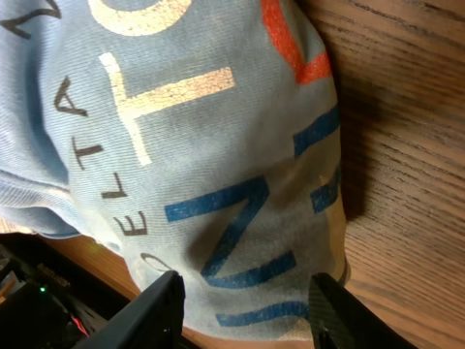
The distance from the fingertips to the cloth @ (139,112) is two inches.
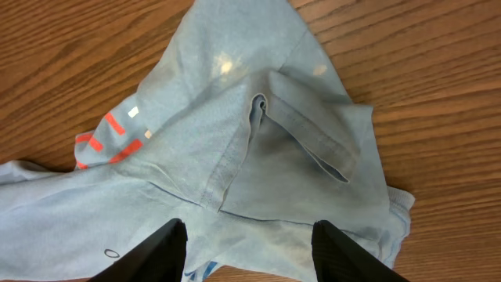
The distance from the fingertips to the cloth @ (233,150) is four inches.
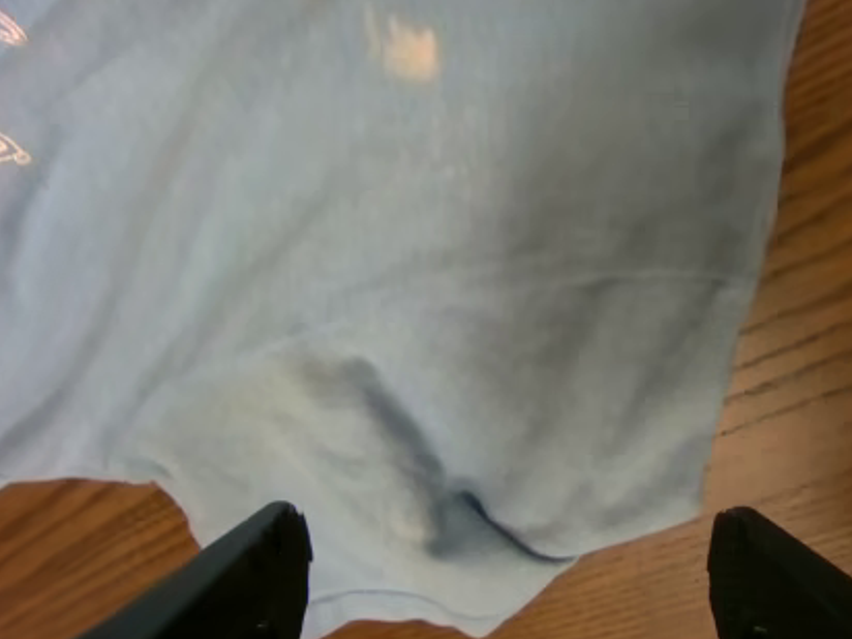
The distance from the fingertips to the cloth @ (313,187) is five inches.
